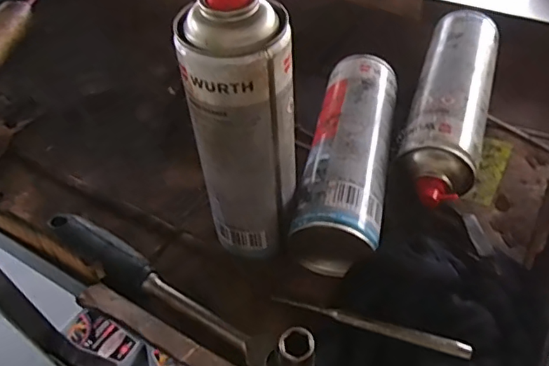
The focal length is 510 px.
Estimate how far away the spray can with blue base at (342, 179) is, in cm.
42.0
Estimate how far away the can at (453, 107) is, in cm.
46.2
